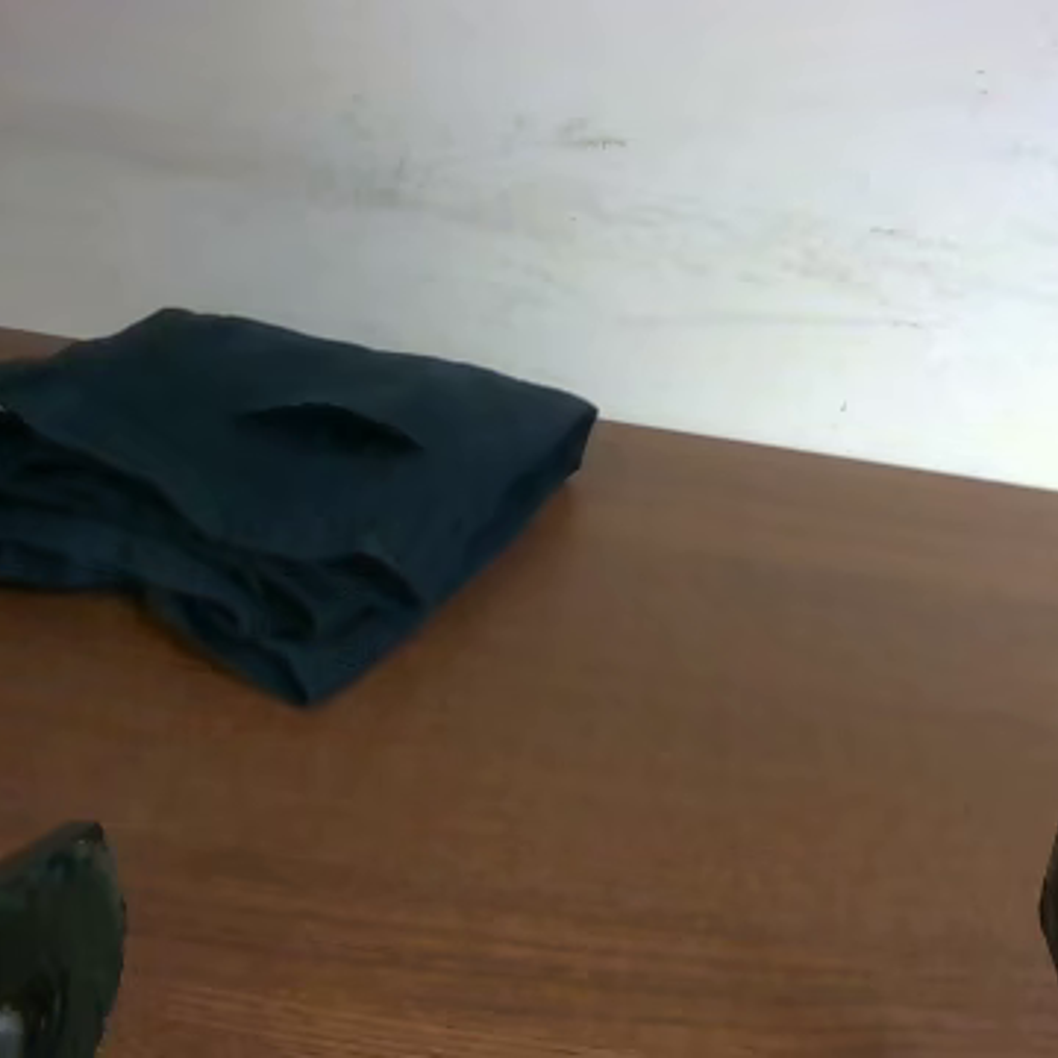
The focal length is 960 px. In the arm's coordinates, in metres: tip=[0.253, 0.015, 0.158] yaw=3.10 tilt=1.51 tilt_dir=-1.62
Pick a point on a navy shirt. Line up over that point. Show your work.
Navy shirt: pixel (221, 486)
Going straight down, the gripper lands: below the picture
Gap right in the picture ≈ -0.143 m
Gap up in the picture ≈ 0.300 m
Picture right, in the arm's axes = (cos(yaw), sin(yaw)) = (cos(3.10), sin(3.10)) = (-0.999, 0.042)
Picture up, in the arm's axes = (-sin(yaw), cos(yaw)) = (-0.042, -0.999)
Move = gap right × picture right + gap up × picture up = -0.143 × (-0.999, 0.042) + 0.300 × (-0.042, -0.999) = (0.130, -0.306) m
Target = tip + move = (0.253, 0.015) + (0.130, -0.306) = (0.383, -0.291) m
Length of the move = √(0.130² + (-0.306)²) = 0.332 m
Lined up before the move (within 0.02 m)? 0.332 ≥ 0.02, so no
